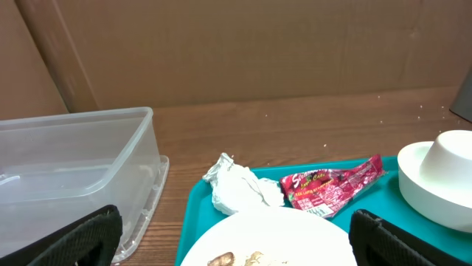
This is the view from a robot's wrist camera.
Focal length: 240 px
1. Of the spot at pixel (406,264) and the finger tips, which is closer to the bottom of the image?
The spot at pixel (406,264)
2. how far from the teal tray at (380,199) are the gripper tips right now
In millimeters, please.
278
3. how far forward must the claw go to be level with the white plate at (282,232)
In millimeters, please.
113
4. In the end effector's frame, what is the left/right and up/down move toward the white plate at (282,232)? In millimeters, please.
right 50; down 136
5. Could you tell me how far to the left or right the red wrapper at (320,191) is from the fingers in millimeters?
right 106
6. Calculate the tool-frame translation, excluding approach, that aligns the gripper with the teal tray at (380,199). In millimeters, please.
right 182; down 134
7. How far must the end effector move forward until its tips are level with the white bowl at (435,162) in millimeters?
144
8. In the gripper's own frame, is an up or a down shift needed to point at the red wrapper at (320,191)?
down
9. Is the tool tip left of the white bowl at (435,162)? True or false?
True
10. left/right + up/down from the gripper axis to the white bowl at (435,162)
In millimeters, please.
right 214; down 68
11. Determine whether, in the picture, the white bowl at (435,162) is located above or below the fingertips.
Above
